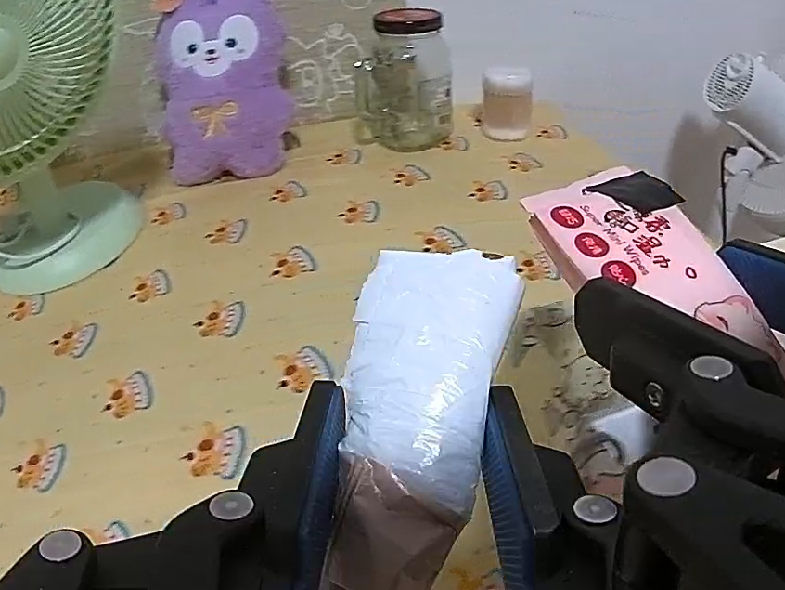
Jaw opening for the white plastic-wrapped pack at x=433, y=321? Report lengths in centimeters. 3.0
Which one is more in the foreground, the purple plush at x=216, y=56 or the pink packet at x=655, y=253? pink packet
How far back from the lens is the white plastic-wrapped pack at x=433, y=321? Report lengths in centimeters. 11.9
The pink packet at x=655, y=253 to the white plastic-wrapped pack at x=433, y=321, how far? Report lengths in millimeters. 58
